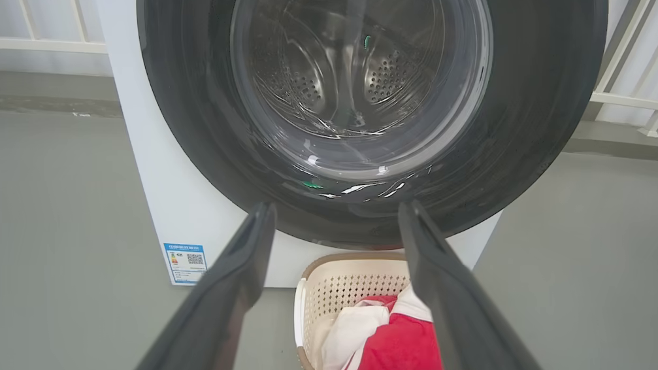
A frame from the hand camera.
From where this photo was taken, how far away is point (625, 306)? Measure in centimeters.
79.5 cm
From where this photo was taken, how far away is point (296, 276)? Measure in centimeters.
64.5 cm
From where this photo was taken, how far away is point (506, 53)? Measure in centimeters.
39.2 cm
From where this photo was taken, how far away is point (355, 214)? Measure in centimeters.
49.6 cm
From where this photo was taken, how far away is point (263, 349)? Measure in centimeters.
54.8 cm
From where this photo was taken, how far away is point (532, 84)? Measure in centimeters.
39.2 cm
